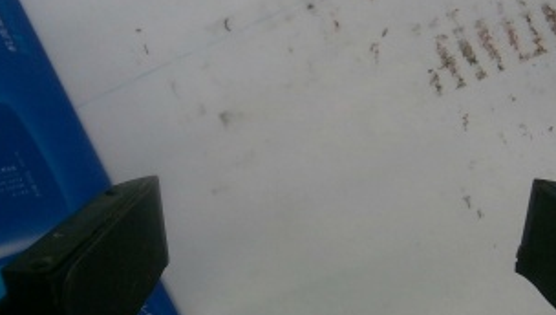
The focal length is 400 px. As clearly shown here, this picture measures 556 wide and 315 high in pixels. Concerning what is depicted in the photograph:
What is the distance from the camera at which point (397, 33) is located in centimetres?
21.0

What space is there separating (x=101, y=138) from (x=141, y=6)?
0.258 ft

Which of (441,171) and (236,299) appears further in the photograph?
(236,299)

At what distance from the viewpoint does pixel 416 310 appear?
230 mm

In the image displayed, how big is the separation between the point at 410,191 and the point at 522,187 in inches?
2.43

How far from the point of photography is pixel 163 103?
0.760 feet

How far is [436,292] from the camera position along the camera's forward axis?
8.93 inches

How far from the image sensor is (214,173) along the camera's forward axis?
0.766 ft

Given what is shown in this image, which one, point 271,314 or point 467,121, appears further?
point 271,314

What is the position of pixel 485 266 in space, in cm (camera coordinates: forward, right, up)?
(22.1, 12.1, -6.3)

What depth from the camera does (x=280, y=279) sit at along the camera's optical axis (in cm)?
23.8

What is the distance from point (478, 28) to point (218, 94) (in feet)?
0.47

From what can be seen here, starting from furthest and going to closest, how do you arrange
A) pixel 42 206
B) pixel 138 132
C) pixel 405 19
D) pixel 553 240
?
1. pixel 138 132
2. pixel 405 19
3. pixel 42 206
4. pixel 553 240

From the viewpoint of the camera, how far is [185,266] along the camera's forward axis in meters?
0.24

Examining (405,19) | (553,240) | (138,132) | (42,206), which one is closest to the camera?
(553,240)

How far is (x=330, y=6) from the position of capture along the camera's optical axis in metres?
0.21

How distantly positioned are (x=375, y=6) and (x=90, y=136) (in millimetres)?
178

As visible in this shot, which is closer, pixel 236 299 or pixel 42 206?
pixel 42 206

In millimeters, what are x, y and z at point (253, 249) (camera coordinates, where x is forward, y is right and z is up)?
(237, -14, -55)

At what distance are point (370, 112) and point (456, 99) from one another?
47 mm

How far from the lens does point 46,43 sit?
0.773ft

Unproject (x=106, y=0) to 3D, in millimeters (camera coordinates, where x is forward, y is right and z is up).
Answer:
(229, -95, 87)

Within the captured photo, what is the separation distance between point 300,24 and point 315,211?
0.342ft
